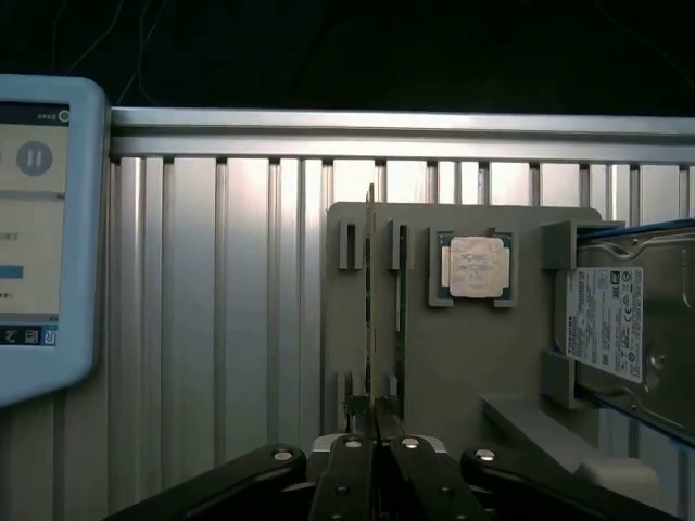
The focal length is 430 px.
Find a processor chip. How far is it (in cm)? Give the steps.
Position in the image: (479, 259)
Edges: (479, 237), (479, 297)
Size in pixels = 297 - 237 = 60 px
Actual size ≈ 4.3 cm
Distance = focal length · actual size / size in pixels = 430 · 4.3 / 60 = 30.8 cm
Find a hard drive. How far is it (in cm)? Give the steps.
Position in the image: (626, 303)
Edges: (624, 228), (624, 411)
Size in pixels = 411 - 228 = 183 px
Actual size ≈ 10.4 cm
Distance = focal length · actual size / size in pixels = 430 · 10.4 / 183 = 24.4 cm
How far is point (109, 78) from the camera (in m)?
1.148
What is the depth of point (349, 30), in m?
1.128
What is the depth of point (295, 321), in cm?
32.1
